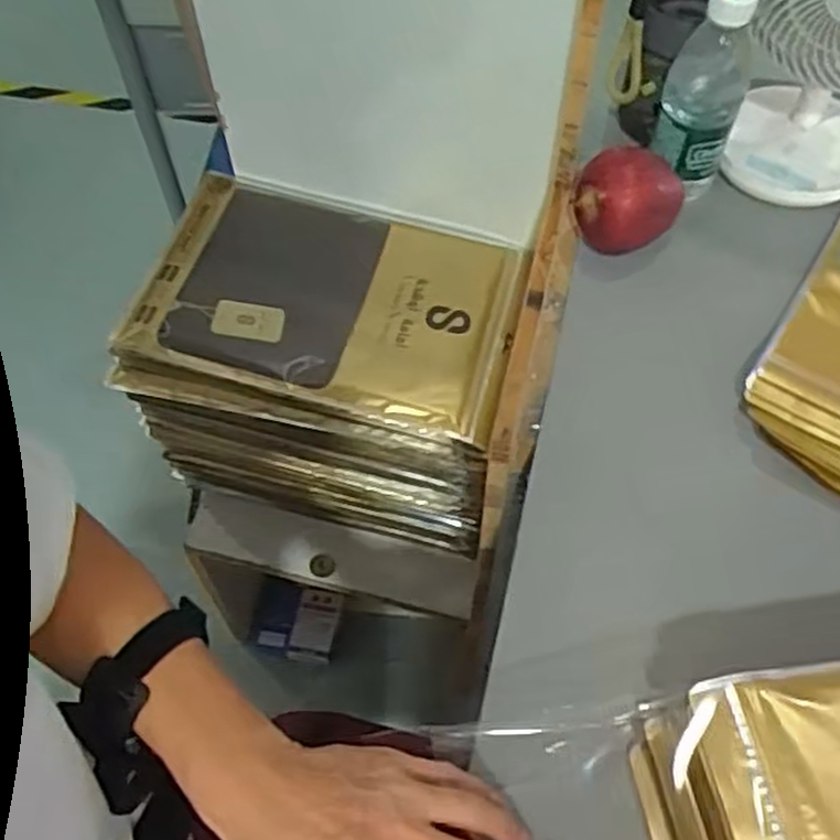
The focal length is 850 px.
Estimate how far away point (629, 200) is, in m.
0.646
